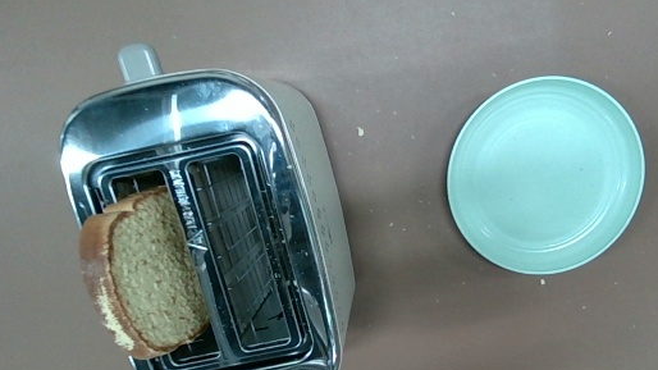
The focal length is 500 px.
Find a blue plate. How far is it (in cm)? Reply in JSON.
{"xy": [545, 170], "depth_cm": 51.1}
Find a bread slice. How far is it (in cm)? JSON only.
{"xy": [136, 260], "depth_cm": 30.9}
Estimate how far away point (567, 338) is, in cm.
56.4
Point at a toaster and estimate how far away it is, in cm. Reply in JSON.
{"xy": [233, 142], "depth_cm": 31.8}
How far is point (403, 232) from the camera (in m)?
0.527
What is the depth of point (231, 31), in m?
0.474
